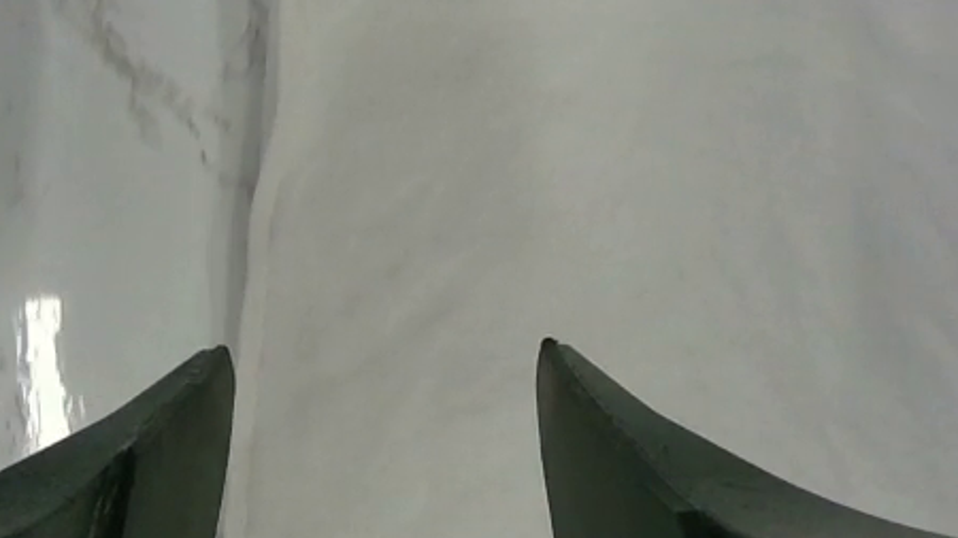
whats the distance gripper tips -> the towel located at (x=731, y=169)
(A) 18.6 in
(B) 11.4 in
(B)
